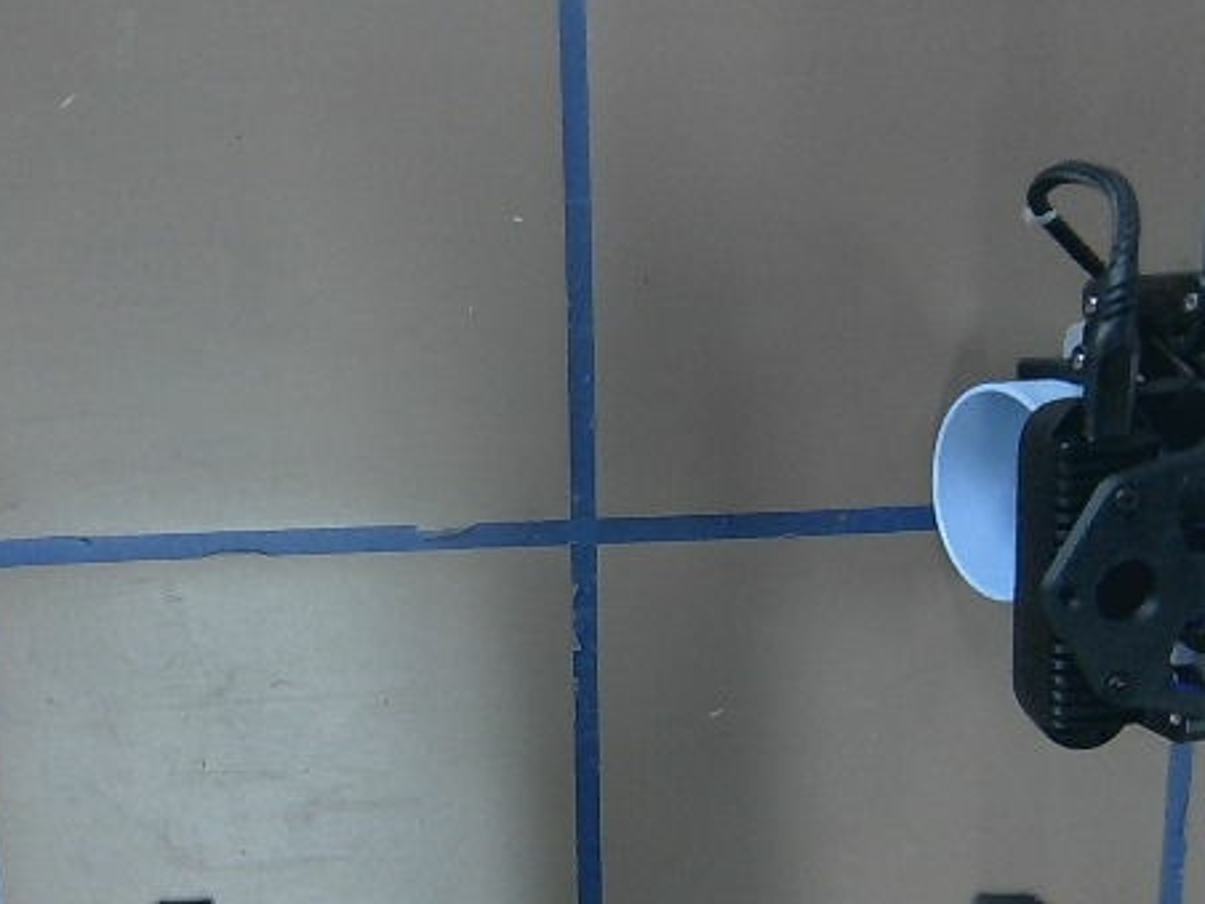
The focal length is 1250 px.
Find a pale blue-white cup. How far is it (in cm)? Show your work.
Position in the image: (974, 468)
Endpoints: (957, 567), (1020, 383)
Span in pixels = √((1020 − 957)² + (567 − 383)²) = 194 px
Real span ≈ 7.2 cm
Distance from the camera = focal length × real span ÷ span in pixels = 1250 × 7.2 ÷ 194 = 46.4 cm
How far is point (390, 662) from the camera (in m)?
0.483
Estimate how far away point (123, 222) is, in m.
0.451
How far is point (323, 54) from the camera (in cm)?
44.3
